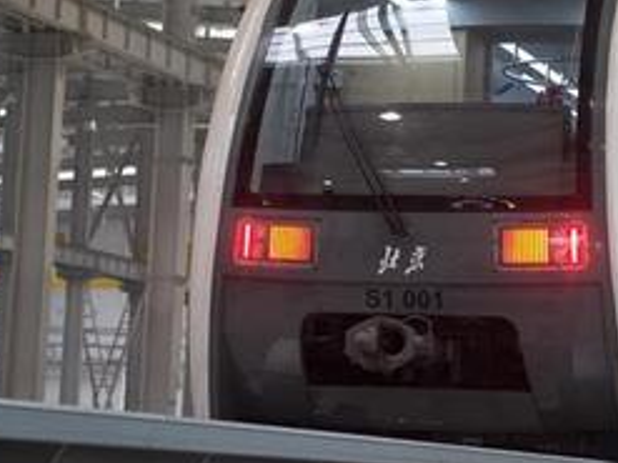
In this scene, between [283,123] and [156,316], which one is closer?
[283,123]

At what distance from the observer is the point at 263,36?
960 centimetres

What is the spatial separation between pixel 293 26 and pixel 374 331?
4.94ft

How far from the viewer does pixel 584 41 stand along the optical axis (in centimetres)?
895

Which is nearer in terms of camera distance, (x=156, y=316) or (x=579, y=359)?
(x=579, y=359)

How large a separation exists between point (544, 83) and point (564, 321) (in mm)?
1044

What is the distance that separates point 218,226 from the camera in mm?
9414

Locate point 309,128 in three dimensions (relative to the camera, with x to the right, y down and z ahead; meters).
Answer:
(0.00, -0.45, 9.37)

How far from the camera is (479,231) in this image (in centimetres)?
890

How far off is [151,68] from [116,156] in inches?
739

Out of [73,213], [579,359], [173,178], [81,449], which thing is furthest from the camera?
[73,213]

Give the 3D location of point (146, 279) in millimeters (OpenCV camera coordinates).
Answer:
(-2094, 609, 27533)

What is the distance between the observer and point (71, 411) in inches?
193

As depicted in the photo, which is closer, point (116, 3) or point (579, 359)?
point (579, 359)

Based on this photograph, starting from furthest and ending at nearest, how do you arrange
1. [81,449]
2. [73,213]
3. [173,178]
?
[73,213] > [173,178] > [81,449]

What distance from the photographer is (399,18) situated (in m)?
9.44

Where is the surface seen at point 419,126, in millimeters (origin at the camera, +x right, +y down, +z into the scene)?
(476, -454, 9166)

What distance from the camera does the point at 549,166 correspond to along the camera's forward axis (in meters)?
8.89

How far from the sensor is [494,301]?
29.1ft

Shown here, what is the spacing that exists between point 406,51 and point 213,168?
3.31 feet

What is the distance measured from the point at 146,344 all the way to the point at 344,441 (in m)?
21.0

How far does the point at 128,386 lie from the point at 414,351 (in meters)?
19.7

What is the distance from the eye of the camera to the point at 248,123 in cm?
946
